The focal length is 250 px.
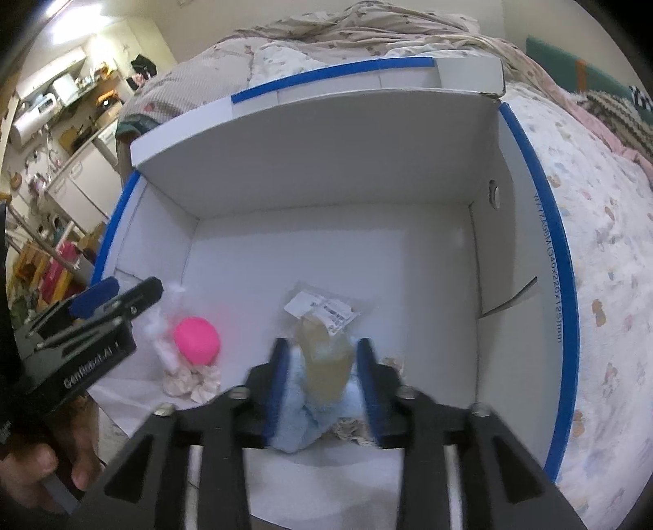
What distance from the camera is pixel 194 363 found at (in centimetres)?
20.9

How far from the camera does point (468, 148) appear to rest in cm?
14.5

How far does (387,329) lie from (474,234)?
0.388 feet

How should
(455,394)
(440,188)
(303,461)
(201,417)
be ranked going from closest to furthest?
1. (201,417)
2. (303,461)
3. (455,394)
4. (440,188)

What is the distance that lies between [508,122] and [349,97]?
10.1 centimetres

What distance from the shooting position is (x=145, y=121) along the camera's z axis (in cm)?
34.6

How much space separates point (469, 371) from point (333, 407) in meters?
0.111

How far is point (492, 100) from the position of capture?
0.326ft

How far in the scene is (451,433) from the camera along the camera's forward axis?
0.204 feet

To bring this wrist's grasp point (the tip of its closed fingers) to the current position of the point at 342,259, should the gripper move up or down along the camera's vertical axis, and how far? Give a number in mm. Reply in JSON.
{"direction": "up", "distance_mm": 57}

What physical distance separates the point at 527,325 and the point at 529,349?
1.3cm

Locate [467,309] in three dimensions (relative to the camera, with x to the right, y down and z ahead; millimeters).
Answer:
(117, 22, 181)

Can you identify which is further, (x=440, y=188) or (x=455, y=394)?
(x=440, y=188)

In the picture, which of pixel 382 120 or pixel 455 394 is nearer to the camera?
pixel 382 120

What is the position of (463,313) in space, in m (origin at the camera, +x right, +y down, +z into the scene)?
(0.113, 0.025, 0.181)

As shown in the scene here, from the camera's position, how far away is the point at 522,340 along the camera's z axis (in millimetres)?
104

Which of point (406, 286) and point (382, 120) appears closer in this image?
point (382, 120)

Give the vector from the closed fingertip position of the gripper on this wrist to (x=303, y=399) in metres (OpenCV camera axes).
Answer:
(-0.014, 0.037, 0.016)

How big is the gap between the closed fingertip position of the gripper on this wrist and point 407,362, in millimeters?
88

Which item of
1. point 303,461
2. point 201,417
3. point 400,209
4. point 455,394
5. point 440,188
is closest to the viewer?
point 201,417

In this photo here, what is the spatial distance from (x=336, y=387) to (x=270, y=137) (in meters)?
0.180

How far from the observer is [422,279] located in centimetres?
20.0

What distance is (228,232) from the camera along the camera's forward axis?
0.920ft

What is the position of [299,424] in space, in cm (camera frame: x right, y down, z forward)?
(-1.6, 9.1, 14.3)

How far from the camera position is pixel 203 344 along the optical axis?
0.683ft

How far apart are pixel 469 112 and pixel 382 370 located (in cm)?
16.5

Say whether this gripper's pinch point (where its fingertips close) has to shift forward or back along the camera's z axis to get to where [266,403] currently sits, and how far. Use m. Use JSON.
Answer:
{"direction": "back", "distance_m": 0.054}
